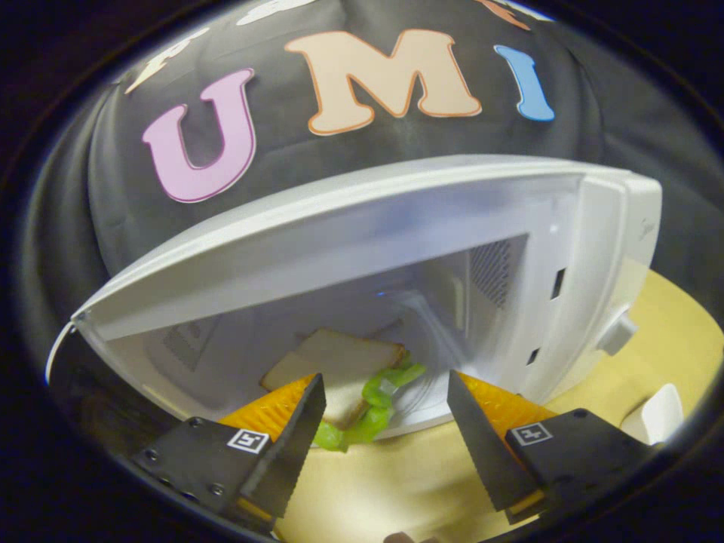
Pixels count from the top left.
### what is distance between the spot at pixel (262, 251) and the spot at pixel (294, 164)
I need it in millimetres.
Roughly 388 millimetres.

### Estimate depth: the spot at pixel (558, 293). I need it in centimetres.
11 centimetres, roughly.

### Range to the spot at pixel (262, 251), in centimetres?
Somewhere near 9 centimetres.

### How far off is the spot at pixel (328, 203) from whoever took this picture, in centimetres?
The depth is 8 centimetres.

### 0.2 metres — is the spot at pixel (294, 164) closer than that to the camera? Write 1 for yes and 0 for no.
0

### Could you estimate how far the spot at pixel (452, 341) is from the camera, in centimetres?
Roughly 25 centimetres.

